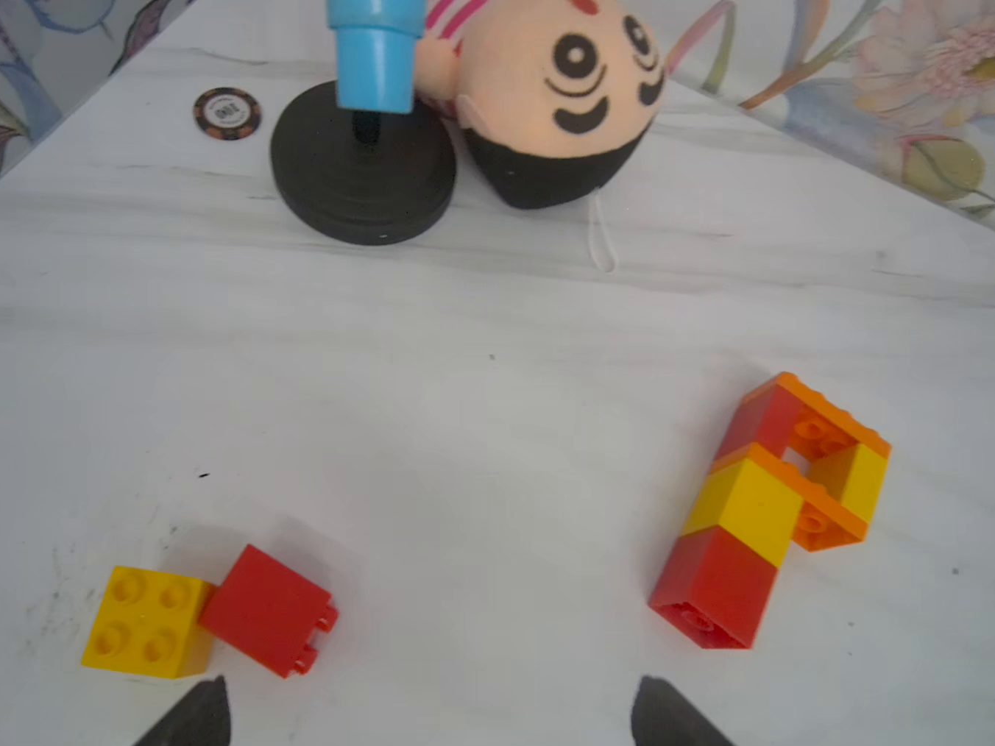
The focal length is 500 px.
**If a divider is placed between the red lego brick seen at (266, 611) and the plush doll seen at (545, 75), on which side of it in the image does the plush doll seen at (545, 75) end up, left or right?
Options: right | left**
right

**Numbering the items starting from the image's left edge, which gets number 1, the red lego brick seen at (266, 611) or the plush doll seen at (545, 75)?
Options: the red lego brick | the plush doll**
the red lego brick

